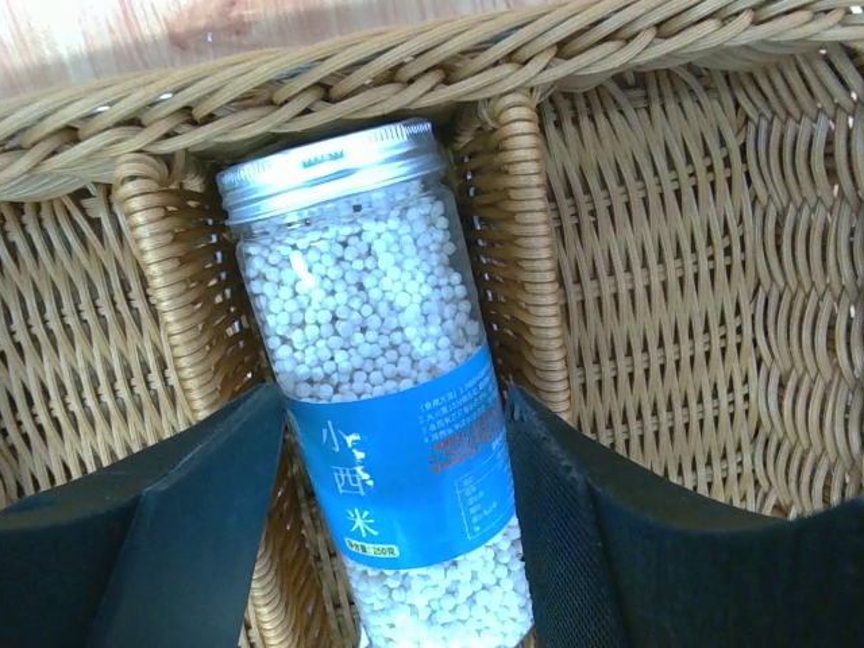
[request] how long is the lid @ (363,161) actually, not in the image
Measure in centimeters.
[reply] Approximately 5.2 cm
[request] Pick the nearer of the wicker basket @ (697,142) and the lid @ (363,161).
[reply] The lid
[request] Looking at the lid @ (363,161), how wide is it (centimeters)?
[reply] Approximately 1.3 cm
[request] Between the lid @ (363,161) and the jar @ (339,208), how far is it (centimeters)?
[reply] Approximately 1.2 cm
[request] Depth of the jar @ (339,208) from the viewer (centimeters)?
[reply] Approximately 13.1 cm
